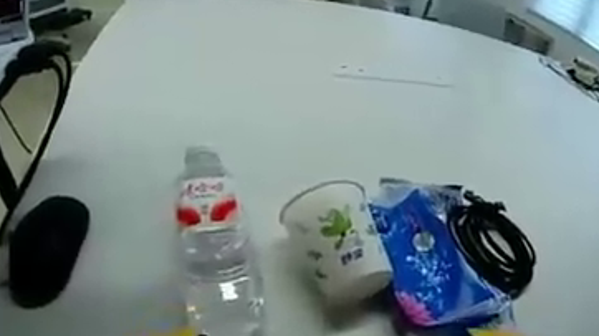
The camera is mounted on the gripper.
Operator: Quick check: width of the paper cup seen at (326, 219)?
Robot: About 5.8 centimeters across.
